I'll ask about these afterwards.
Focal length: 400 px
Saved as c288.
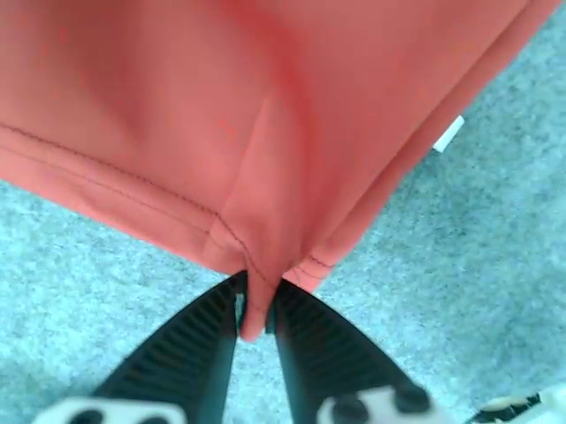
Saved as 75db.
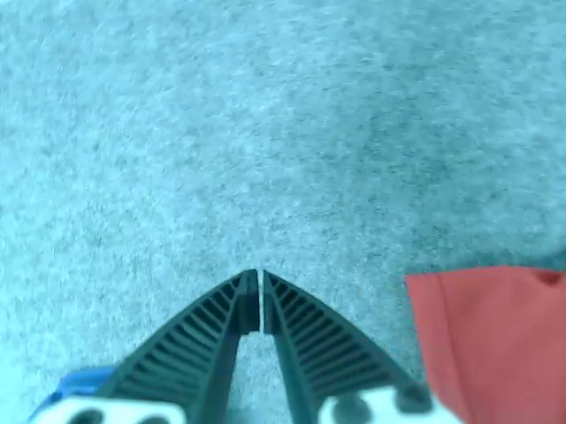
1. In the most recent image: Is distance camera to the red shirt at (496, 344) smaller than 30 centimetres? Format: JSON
{"value": true}
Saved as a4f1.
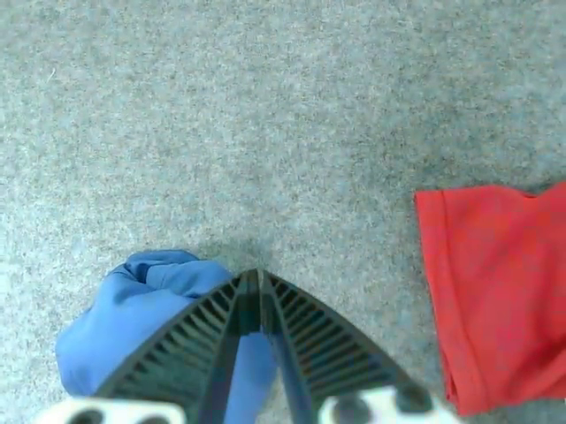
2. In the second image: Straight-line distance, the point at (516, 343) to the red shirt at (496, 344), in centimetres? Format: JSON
{"value_cm": 1.0}
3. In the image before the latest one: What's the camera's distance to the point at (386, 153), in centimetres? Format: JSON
{"value_cm": 24.7}
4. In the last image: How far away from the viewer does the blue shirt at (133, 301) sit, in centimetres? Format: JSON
{"value_cm": 24.7}
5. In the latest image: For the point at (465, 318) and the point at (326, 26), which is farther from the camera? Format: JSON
{"value": "point at (326, 26)"}
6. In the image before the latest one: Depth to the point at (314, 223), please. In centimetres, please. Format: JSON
{"value_cm": 24.8}
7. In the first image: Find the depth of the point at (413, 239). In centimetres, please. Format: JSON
{"value_cm": 17.3}
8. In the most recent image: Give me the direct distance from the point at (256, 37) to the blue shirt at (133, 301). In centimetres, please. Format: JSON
{"value_cm": 22.6}
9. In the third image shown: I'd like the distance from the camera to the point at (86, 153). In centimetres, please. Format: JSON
{"value_cm": 33.6}
